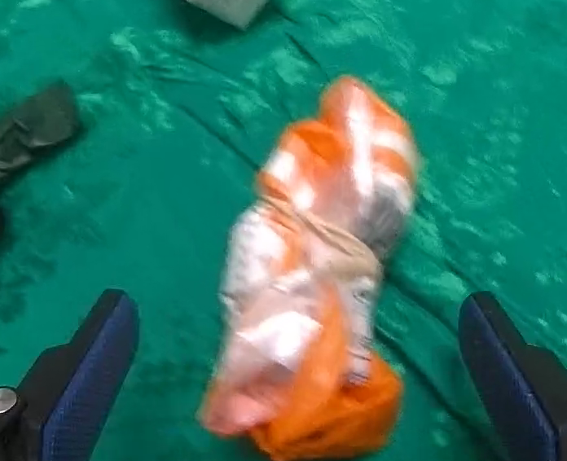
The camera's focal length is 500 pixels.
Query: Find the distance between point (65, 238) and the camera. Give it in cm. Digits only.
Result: 19.2
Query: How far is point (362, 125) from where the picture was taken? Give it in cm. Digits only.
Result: 13.5
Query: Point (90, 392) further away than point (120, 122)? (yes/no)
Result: No.
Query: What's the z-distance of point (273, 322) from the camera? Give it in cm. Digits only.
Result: 11.1
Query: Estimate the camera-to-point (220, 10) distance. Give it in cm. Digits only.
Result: 22.1
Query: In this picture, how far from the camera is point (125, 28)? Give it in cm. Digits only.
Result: 26.1
